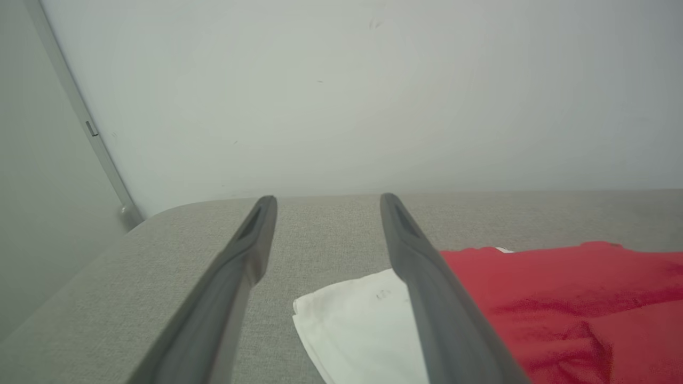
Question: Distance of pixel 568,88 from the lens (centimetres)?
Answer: 48.4 cm

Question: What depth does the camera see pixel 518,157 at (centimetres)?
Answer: 55.1 cm

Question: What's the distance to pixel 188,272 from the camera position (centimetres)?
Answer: 29.0 cm

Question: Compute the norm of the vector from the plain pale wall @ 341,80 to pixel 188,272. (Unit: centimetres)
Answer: 40.7 cm

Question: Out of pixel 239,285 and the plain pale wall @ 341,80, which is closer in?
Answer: Pixel 239,285

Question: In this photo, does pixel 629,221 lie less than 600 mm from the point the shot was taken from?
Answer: Yep

